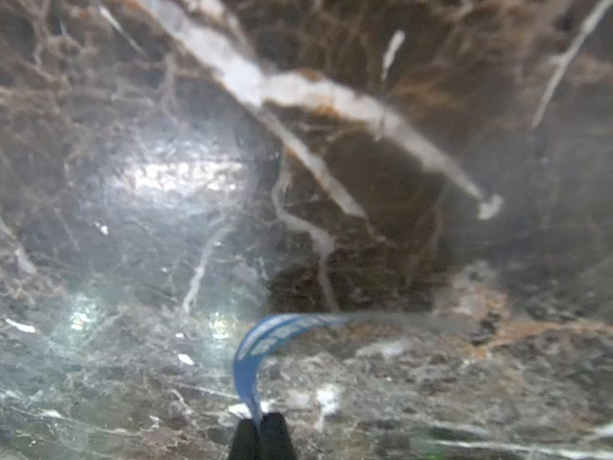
(1) Which of these is closer to the viewer: the blue label strip at [248, 354] or pixel [88, 148]?
Solution: pixel [88, 148]
(2) Give an estimate of the distance between the blue label strip at [248, 354] and pixel [400, 113]. Roughly is fine. Don't use digits.
Solution: eight centimetres
(3) Identify whichever of pixel [114, 111] and pixel [292, 386] lies farther from the camera.
Solution: pixel [292, 386]
(4) Which is the more faraway one, pixel [180, 51] or pixel [84, 428]?
Solution: pixel [84, 428]
(5) What is the depth value of pixel [400, 113]? Roughly is fine. Don't use digits.
Solution: seven centimetres
(6) 18 centimetres: is pixel [168, 207] farther than that from the camera? True or false?
Solution: false
(7) I want to know how far pixel [180, 51] is from pixel [168, 207]. Roughly is fine. Don't use digits.
Solution: three centimetres
